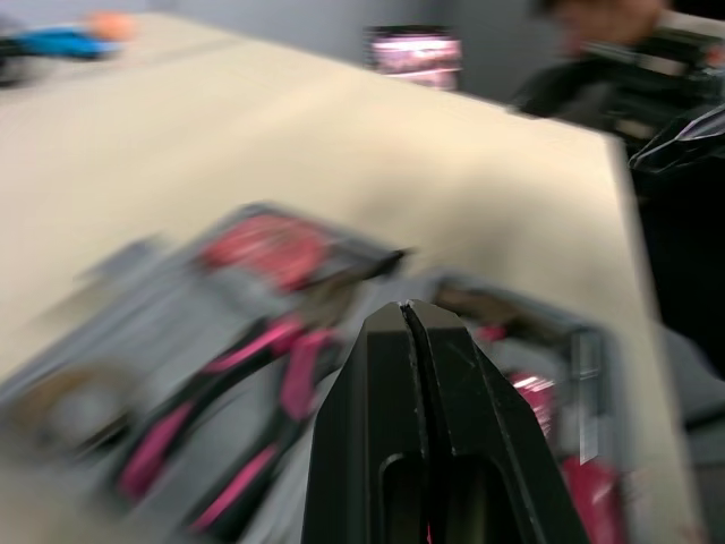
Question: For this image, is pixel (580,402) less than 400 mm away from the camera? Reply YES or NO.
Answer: YES

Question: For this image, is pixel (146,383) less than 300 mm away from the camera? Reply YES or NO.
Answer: YES

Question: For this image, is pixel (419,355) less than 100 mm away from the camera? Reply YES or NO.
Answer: YES

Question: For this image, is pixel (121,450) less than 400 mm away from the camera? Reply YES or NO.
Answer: YES

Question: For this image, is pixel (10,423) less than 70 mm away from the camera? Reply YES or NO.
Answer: NO

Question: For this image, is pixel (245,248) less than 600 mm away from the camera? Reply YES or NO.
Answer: YES

